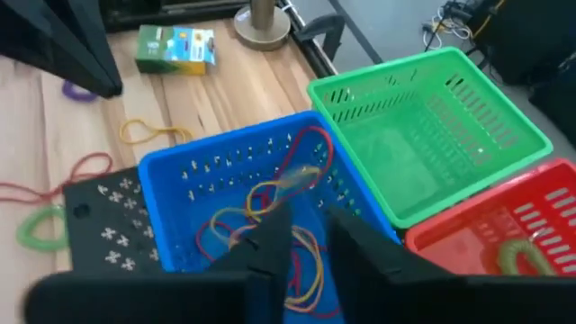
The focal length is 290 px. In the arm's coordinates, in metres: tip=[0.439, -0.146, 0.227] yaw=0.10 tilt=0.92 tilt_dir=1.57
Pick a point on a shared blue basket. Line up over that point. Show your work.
Shared blue basket: pixel (225, 180)
Going straight down, the gripper lands at: (265, 297)
Error right in the image ~ -0.041 m
Error up in the image ~ 0.051 m
Image right, in the arm's axes = (cos(yaw), sin(yaw)) = (cos(0.10), sin(0.10)) = (0.995, 0.100)
Image up, in the arm's axes = (-sin(yaw), cos(yaw)) = (-0.100, 0.995)
Move = error right * image right + error up * image up = -0.041 * (0.995, 0.100) + 0.051 * (-0.100, 0.995) = (-0.046, 0.047) m
Goal = tip + move = (0.439, -0.146) + (-0.046, 0.047) = (0.393, -0.099) m
Distance to move = sqrt((-0.046)**2 + 0.047**2) = 0.066 m
Lined up to begin with (within 0.02 m)? 0.066 >= 0.02, so no
